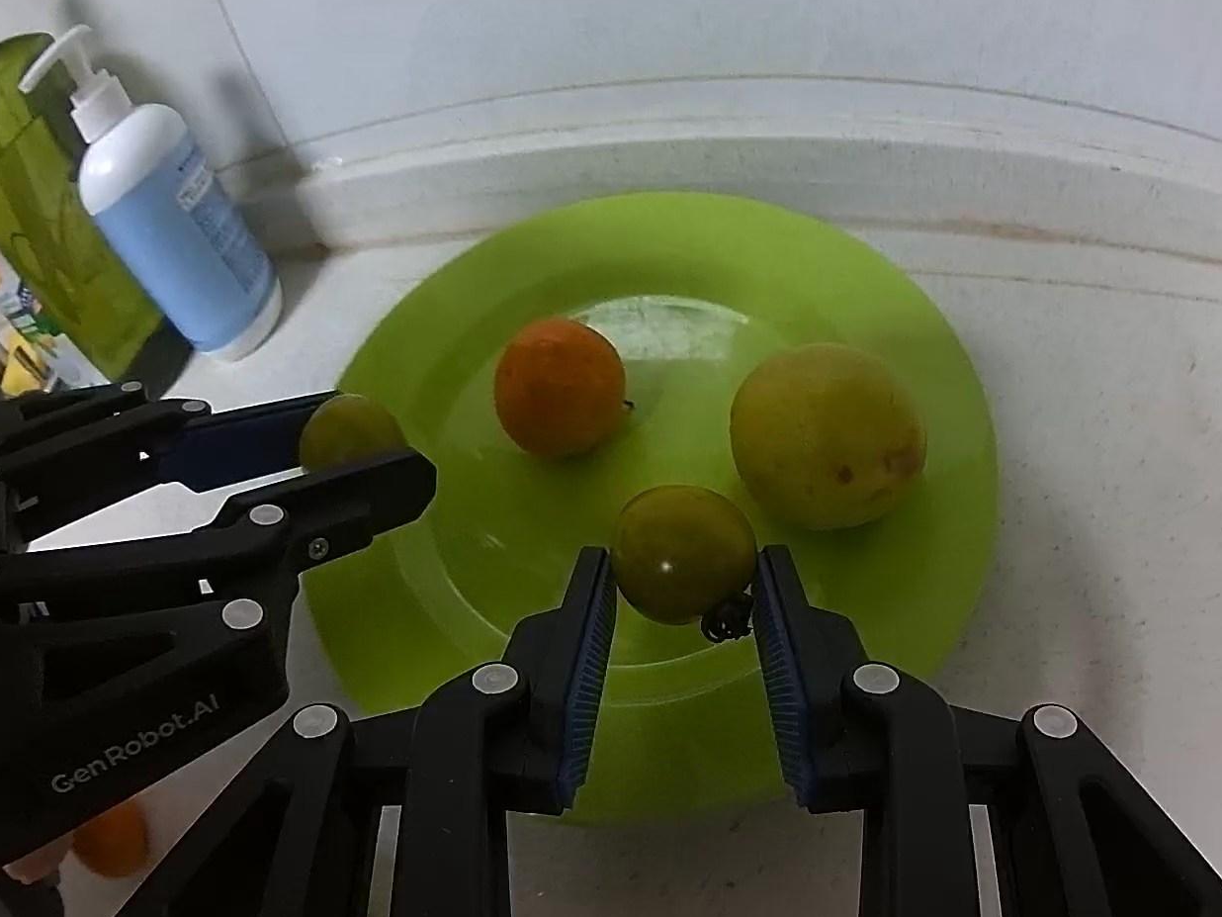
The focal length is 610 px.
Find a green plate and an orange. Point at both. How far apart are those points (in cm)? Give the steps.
Green plate: at (699, 284), depth ≈ 22.4 cm
Orange: at (562, 377), depth ≈ 16.7 cm
Gap across the image ≈ 5.4 cm
Depth gap = 22.4 - 16.7 = 5.7 cm
Straight-line distance = √(gap across the image² + depth gap²) = √(5.4² + 5.7²) = 7.9 cm
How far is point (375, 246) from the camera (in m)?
0.28
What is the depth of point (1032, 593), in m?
0.15
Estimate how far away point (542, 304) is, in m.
0.23
